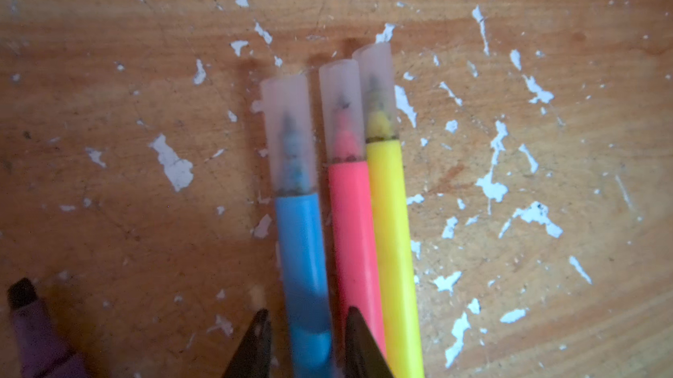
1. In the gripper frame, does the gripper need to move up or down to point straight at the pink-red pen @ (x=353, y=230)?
up
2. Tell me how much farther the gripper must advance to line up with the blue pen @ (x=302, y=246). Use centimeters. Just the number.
1.3
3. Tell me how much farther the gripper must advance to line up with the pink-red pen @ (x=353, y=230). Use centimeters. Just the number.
1.8
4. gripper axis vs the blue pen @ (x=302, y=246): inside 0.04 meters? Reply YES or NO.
YES
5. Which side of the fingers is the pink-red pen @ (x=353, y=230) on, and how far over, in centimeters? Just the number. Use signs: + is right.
+2.0
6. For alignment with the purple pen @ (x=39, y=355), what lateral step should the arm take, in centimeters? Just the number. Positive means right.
-7.8
